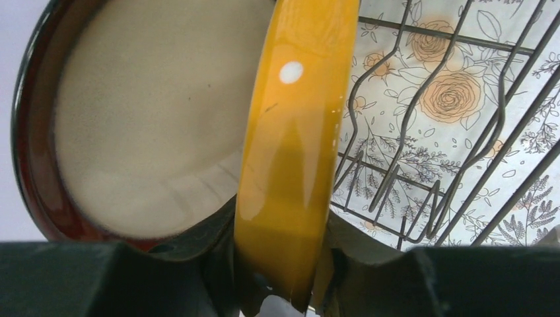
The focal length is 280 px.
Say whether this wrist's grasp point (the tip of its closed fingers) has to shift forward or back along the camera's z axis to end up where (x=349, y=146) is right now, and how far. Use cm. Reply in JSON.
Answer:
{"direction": "forward", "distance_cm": 11.6}

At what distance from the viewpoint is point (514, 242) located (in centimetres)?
23.5

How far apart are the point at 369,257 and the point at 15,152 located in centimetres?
11.5

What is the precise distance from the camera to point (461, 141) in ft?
0.70

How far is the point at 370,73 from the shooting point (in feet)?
0.72

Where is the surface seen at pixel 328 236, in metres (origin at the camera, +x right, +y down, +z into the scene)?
(0.014, 0.023, 0.087)

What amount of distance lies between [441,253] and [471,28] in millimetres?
196

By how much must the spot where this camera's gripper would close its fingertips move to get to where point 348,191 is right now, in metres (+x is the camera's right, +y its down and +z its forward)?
(0.072, 0.013, 0.147)

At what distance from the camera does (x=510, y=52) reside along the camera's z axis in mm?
171

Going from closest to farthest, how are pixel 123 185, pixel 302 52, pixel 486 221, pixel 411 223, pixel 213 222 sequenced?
pixel 302 52, pixel 213 222, pixel 123 185, pixel 486 221, pixel 411 223

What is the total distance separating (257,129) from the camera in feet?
0.26

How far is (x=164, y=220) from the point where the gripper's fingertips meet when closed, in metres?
0.08

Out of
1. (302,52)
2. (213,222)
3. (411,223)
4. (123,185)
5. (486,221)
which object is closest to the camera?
(302,52)

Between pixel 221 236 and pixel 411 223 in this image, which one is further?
pixel 411 223

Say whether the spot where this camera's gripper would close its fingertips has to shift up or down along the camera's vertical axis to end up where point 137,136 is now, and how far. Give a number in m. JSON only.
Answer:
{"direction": "up", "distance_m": 0.031}

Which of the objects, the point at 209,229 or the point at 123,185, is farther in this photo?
the point at 123,185

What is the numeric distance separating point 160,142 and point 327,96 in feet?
0.34

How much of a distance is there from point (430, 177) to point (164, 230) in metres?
0.21

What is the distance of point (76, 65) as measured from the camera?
0.10 meters

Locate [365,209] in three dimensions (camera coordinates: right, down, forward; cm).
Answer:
(8.8, 5.0, 29.6)

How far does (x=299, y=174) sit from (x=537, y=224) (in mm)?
245

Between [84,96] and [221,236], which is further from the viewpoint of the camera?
[84,96]

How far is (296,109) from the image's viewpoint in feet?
0.25

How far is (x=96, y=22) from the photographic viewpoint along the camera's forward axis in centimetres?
10.1

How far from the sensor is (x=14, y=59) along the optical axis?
0.28 m

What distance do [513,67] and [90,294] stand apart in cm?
23.1

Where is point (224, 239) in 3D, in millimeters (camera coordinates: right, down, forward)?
(-17, 24, 87)
